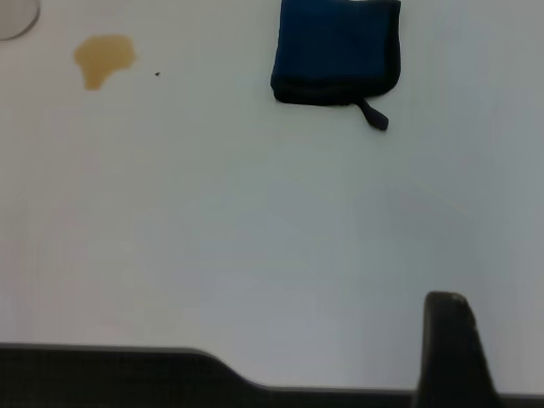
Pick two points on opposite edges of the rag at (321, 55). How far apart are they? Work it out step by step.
Actual size ≈ 11.2 cm
Edge pixels: (276, 50), (400, 66)
Size in the image = √((400 - 276)² + (66 - 50)²) = 125 px
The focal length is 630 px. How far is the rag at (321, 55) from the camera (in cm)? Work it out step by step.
Depth = focal length × actual size / size in the image = 630 × 11.2 / 125 = 56.4 cm
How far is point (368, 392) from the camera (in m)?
0.439
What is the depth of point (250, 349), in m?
0.454
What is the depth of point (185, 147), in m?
0.536
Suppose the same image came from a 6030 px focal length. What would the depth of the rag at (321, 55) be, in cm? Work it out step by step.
Depth = focal length × actual size / size in the image = 6030 × 11.2 / 125 = 540.3 cm
